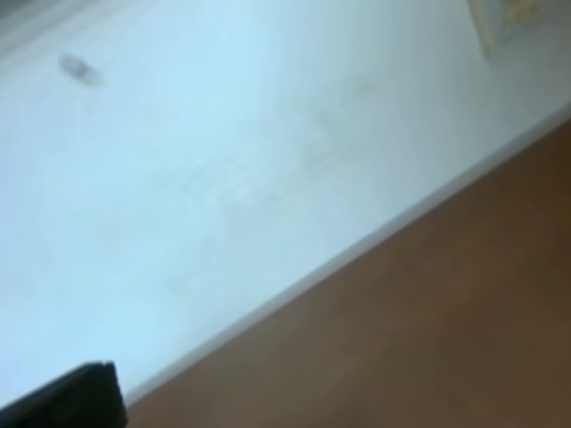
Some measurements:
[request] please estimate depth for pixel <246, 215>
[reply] Estimated at 58.9 cm.
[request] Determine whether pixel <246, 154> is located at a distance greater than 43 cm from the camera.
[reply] Yes.
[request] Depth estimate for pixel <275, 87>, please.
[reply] 52.1 cm or so.
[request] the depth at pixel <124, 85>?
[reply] I'd say 48.8 cm.
